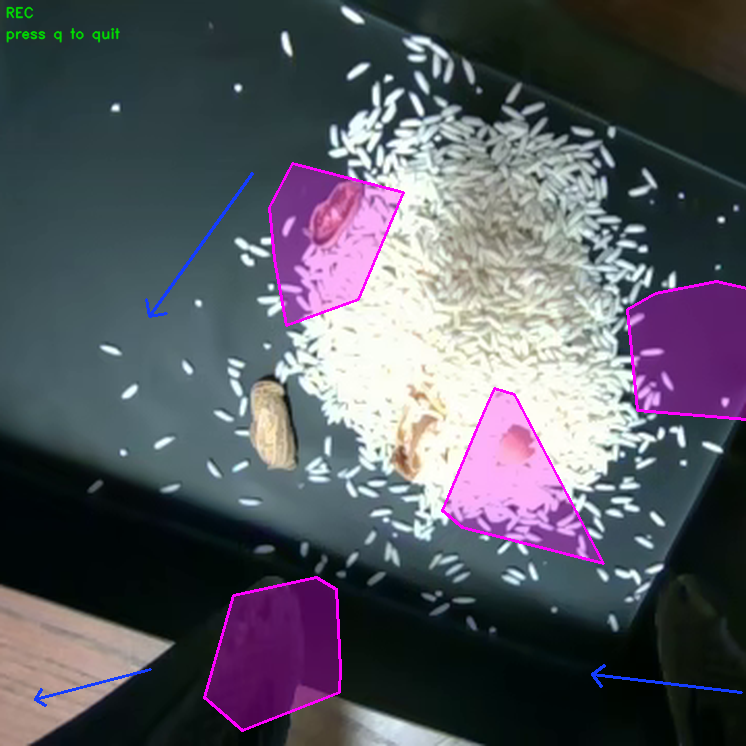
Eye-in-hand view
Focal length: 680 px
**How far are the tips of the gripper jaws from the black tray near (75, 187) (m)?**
About 0.173 meters from the black tray near (75, 187).

